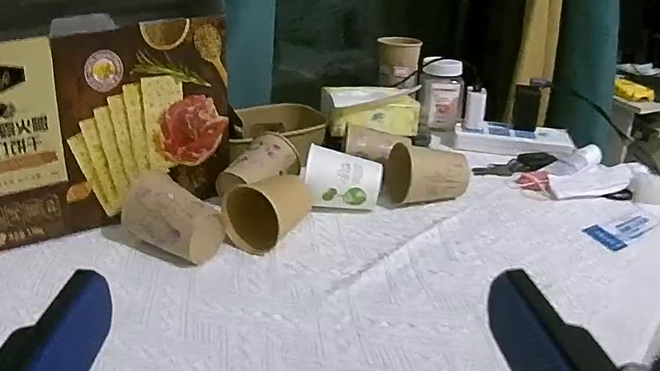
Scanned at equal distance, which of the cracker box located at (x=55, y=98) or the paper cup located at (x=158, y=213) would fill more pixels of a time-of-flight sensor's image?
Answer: the cracker box
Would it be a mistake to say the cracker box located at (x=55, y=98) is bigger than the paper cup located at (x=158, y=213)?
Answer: no
